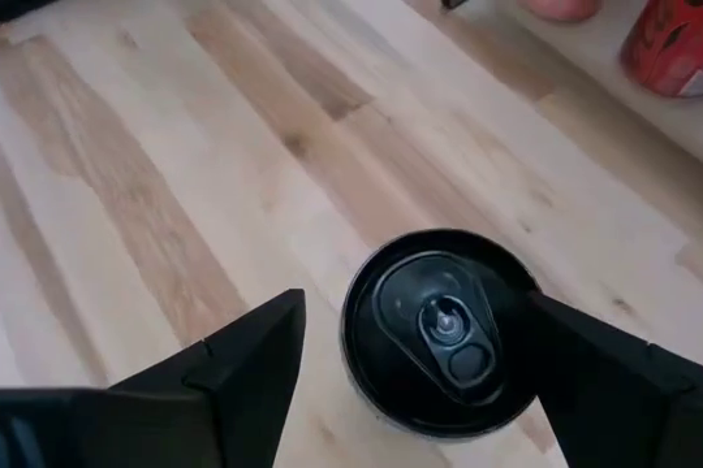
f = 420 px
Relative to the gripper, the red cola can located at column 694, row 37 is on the right.
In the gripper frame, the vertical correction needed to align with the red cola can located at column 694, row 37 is 78 millimeters up.
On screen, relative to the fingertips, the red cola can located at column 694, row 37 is higher.
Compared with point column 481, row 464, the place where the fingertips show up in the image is higher.
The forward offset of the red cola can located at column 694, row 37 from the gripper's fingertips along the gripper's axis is 162 millimeters.
